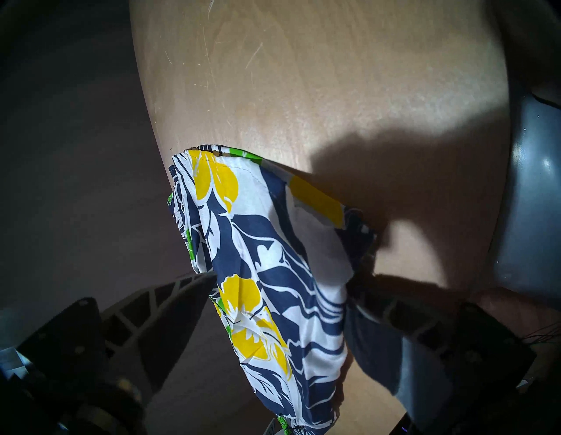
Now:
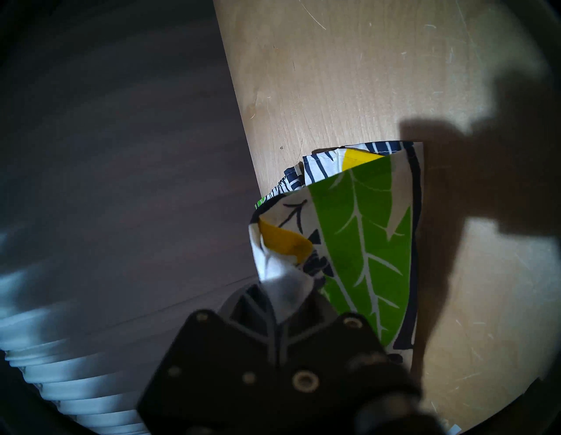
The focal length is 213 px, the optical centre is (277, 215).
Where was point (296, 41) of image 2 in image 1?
[164, 68]
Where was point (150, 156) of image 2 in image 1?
[77, 159]
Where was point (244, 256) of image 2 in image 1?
[176, 257]
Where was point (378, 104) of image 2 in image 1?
[197, 116]
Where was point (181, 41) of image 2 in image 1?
[111, 49]
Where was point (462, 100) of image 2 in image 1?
[219, 111]
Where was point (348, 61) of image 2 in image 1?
[182, 86]
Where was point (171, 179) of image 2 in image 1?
[97, 181]
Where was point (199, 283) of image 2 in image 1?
[131, 287]
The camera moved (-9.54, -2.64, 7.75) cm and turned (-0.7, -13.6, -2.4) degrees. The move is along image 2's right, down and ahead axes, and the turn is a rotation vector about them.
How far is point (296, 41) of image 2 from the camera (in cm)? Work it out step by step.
Match in image 1: (164, 68)
Lens distortion: too large to triangulate
Depth ≈ 19.1 cm
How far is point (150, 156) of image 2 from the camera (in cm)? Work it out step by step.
Match in image 1: (77, 159)
Lens distortion: too large to triangulate
Depth ≈ 83.7 cm
